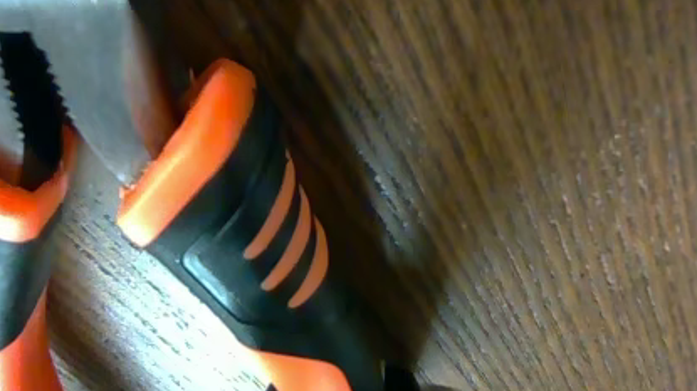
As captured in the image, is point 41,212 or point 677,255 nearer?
point 41,212

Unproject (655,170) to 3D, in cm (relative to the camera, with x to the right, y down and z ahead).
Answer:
(3.9, -0.3, 7.0)

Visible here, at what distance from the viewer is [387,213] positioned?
0.074 metres

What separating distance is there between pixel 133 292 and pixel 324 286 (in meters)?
0.036

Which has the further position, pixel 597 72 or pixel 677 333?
pixel 677 333

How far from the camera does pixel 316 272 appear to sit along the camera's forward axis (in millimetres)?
62

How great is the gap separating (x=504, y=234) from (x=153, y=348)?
0.199ft

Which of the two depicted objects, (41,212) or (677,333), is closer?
(41,212)

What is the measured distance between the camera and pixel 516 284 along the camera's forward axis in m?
0.082

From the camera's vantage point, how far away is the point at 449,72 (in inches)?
2.41

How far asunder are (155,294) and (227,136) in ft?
0.141

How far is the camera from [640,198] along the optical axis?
0.238 ft

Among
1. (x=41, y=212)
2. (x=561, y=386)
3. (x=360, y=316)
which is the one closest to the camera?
(x=41, y=212)

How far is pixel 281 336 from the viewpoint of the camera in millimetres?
62

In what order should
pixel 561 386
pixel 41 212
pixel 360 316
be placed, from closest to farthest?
pixel 41 212, pixel 360 316, pixel 561 386

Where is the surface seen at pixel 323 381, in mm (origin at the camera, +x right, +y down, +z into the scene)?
(-3, 23, 67)

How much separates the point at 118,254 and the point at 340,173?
0.115 feet

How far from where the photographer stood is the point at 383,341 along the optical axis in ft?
0.297

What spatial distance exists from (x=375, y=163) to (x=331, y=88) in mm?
12

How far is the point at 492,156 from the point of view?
0.068 m

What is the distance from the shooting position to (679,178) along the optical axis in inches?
2.77

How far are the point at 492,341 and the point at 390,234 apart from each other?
0.102 ft

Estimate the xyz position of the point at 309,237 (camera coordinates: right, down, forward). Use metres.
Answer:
(-0.004, 0.005, 0.061)
